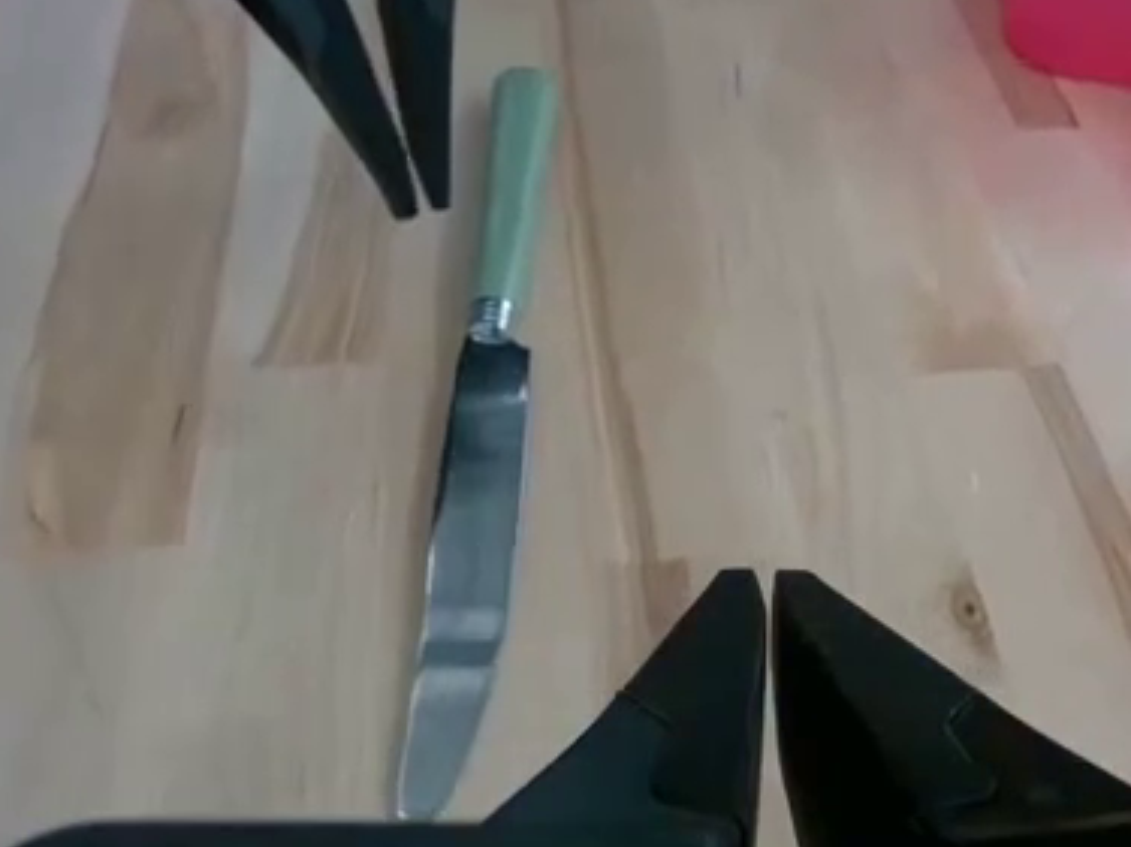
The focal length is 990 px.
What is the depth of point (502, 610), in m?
0.213
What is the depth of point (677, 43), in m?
0.332
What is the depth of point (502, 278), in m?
0.265
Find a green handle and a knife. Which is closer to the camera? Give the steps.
Green handle: pixel (526, 88), depth ≈ 30.6 cm
Knife: pixel (487, 441), depth ≈ 23.5 cm
Comparison: 23.5 < 30.6
Answer: knife
